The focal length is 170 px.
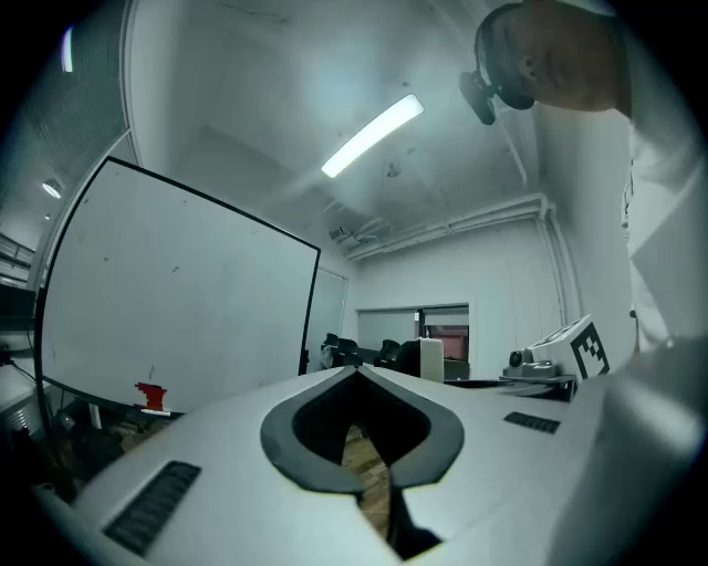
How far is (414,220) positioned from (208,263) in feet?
9.346

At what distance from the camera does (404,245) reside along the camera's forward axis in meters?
2.589

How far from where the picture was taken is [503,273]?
5.461ft

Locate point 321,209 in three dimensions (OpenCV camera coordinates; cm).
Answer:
(-58.9, -134.6, 286.4)

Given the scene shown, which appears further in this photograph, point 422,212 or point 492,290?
point 422,212

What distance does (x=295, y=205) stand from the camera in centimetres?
251.8

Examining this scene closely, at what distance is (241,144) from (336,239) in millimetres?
2289

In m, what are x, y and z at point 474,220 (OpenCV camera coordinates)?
(1.567, -0.820, 1.831)

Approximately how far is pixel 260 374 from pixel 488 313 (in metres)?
2.319

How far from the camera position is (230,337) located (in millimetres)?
562

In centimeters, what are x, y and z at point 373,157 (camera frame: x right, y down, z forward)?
(26.2, -169.0, 192.3)

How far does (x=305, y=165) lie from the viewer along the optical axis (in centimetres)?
228.0

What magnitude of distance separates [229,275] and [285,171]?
2.647 metres

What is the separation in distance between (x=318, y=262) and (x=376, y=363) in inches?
52.30

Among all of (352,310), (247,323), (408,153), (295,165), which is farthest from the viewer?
(352,310)

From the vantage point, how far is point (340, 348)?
1.977 metres

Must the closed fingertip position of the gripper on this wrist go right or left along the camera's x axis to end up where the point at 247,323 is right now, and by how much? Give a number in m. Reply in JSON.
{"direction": "left", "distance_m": 0.452}

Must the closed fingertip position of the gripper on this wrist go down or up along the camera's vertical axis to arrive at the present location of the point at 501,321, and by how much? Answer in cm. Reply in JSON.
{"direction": "down", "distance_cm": 39.4}

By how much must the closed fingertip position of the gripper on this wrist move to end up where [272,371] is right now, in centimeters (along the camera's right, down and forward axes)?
(-37.9, 35.4, 55.9)

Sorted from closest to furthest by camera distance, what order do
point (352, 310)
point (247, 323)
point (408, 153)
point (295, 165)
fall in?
point (247, 323), point (408, 153), point (295, 165), point (352, 310)

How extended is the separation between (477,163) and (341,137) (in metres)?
1.836

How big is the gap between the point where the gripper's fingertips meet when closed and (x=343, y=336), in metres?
3.000

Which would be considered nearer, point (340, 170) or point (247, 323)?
point (247, 323)

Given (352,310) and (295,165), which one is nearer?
(295,165)

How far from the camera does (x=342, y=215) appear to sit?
298.4 cm

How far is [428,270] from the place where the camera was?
2.411 meters

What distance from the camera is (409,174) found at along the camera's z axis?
6.651 ft
